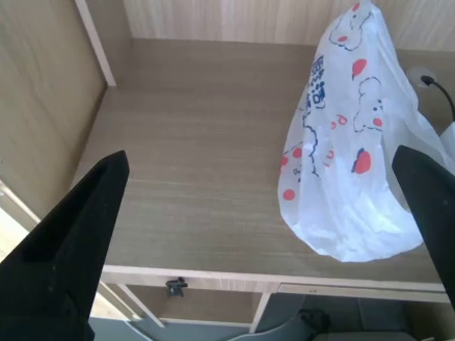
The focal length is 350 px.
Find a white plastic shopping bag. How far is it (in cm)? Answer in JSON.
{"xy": [357, 117], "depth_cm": 40.4}
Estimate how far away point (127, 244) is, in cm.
45.8
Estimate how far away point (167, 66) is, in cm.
65.5
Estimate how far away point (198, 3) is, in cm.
63.1
